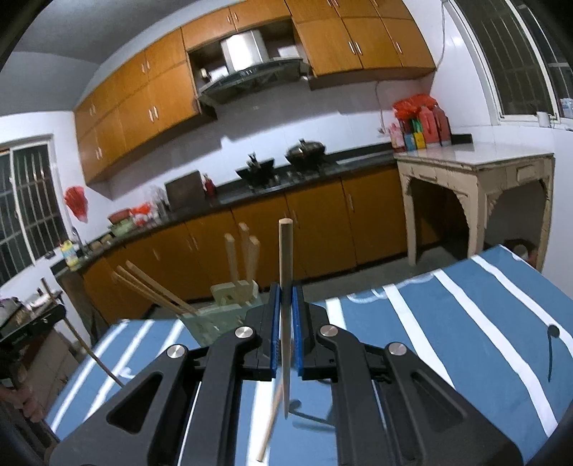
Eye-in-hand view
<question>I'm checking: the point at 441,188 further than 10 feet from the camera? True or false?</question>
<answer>false</answer>
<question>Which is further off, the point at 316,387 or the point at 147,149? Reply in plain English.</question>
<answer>Ranking the point at 316,387 and the point at 147,149 by depth, the farther comes out as the point at 147,149.</answer>
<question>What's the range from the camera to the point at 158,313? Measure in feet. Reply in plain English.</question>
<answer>In camera coordinates, the point at 158,313 has a depth of 5.8 feet.</answer>
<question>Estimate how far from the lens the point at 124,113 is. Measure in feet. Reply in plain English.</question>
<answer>In camera coordinates, the point at 124,113 has a depth of 4.7 feet.</answer>
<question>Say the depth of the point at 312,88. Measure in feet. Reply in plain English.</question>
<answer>From the lens, the point at 312,88 is about 5.4 feet away.</answer>
